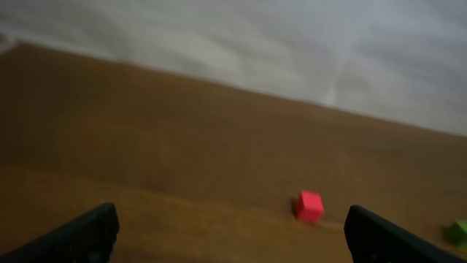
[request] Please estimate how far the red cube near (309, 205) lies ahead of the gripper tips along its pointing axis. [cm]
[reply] 16 cm
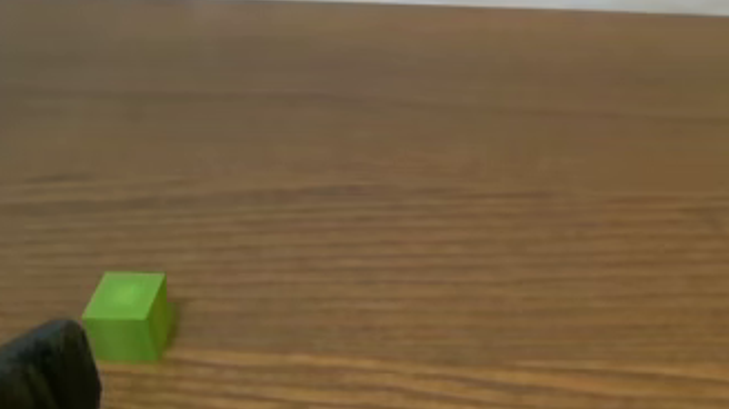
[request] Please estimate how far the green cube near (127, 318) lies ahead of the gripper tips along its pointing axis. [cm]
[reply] 15 cm
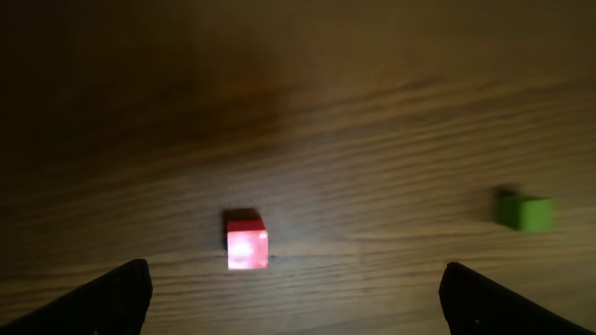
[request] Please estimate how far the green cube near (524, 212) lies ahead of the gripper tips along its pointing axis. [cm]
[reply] 14 cm
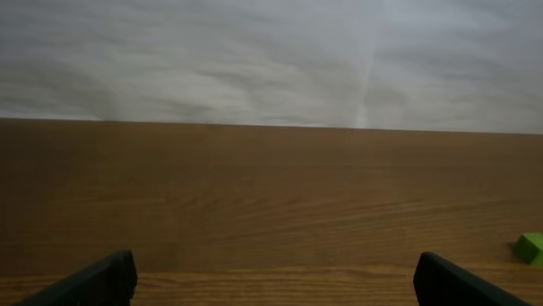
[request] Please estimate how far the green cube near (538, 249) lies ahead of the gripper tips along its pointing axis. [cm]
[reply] 20 cm
